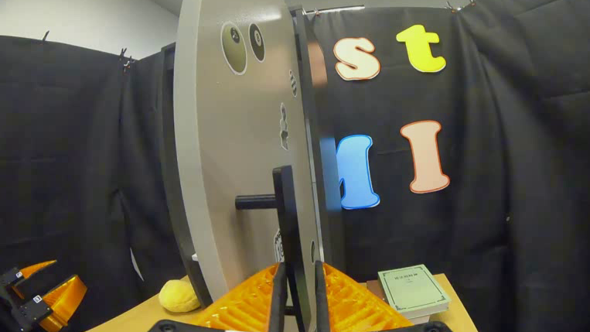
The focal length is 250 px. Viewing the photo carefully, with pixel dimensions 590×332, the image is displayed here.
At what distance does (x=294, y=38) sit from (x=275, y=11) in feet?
0.45

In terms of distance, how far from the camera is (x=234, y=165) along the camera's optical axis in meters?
0.14

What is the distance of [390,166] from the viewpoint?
829 millimetres

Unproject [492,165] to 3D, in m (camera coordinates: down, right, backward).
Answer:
(0.001, 0.709, -0.683)

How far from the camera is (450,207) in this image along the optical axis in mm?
778

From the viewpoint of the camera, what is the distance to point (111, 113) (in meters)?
0.92

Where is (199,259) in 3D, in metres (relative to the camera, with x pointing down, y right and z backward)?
(0.050, -0.045, -0.104)

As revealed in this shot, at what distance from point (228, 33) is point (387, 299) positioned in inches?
28.36

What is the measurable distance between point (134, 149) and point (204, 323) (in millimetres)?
1061

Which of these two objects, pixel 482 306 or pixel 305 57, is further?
pixel 482 306

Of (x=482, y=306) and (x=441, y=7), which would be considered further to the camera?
(x=441, y=7)

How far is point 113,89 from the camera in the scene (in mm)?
928

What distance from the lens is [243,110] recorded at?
0.16 m

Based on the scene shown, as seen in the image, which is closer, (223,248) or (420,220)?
(223,248)

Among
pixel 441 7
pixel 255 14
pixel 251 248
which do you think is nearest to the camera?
pixel 251 248

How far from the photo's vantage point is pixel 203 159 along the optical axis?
0.342 ft

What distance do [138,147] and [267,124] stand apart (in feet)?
3.08

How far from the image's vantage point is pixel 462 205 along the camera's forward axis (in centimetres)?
74.9

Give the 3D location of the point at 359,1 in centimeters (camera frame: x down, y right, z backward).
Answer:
(-97.8, 33.2, -100.1)

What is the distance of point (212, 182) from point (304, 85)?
361 mm

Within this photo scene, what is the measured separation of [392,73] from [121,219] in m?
1.34

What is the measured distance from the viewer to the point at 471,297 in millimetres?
673

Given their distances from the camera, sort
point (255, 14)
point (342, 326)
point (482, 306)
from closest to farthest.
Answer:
point (342, 326)
point (255, 14)
point (482, 306)
